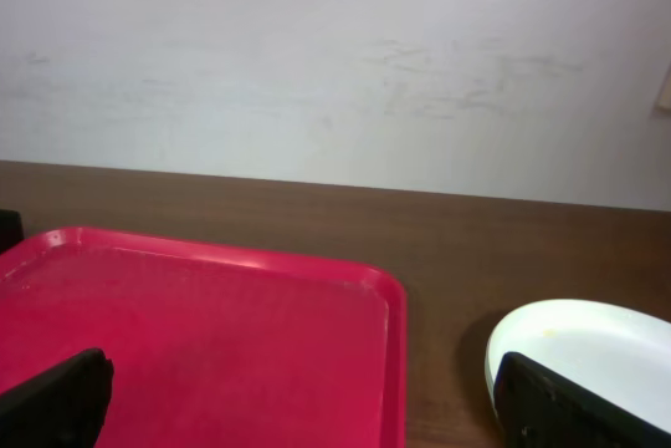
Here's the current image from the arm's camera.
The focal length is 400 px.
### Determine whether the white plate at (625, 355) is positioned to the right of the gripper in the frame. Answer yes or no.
yes

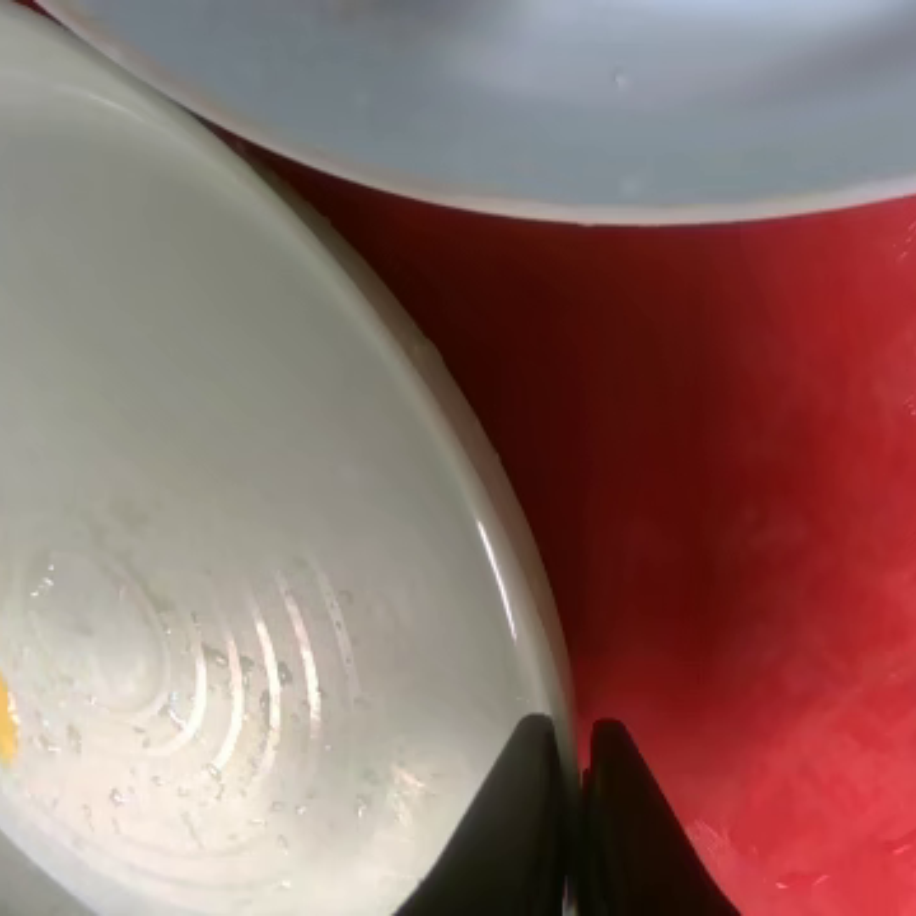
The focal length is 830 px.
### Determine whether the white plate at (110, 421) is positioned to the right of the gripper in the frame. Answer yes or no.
no

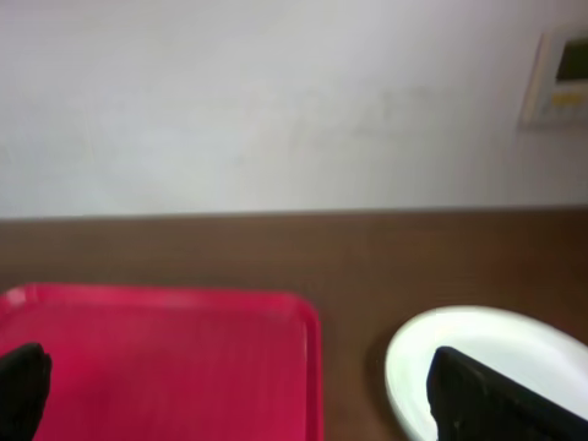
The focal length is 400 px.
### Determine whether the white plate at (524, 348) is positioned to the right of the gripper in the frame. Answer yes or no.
yes

